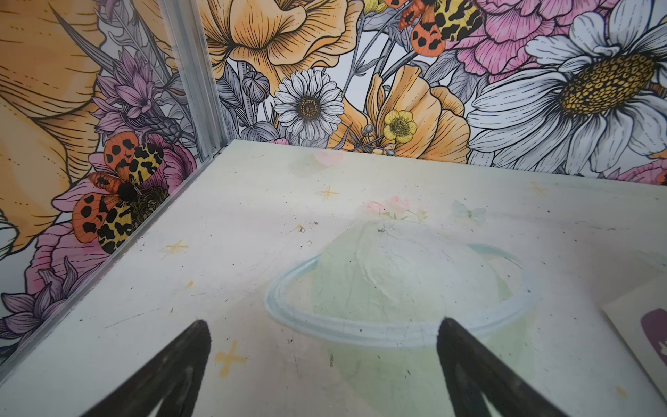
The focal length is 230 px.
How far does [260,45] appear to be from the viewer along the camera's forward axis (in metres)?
0.383

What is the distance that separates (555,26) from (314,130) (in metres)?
0.371

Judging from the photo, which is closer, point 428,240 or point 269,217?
point 428,240

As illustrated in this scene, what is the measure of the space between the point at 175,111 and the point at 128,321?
1.015ft

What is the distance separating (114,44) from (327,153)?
309mm

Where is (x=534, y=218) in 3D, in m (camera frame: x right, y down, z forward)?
(0.282, 0.022, 0.314)

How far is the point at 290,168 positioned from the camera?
0.386 meters

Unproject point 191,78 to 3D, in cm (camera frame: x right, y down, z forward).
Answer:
(-22.5, -19.4, 39.7)

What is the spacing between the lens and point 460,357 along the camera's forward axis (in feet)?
0.266

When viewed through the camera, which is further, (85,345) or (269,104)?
(269,104)

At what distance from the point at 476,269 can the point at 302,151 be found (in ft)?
1.014

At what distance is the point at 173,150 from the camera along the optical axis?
392 mm

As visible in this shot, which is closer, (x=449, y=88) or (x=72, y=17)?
(x=72, y=17)

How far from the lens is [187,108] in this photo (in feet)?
1.355

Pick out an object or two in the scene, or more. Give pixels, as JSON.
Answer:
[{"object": "clear plastic cup", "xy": [395, 293]}]

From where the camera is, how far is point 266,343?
191 millimetres

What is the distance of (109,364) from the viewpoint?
0.177m

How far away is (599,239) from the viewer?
0.953 ft
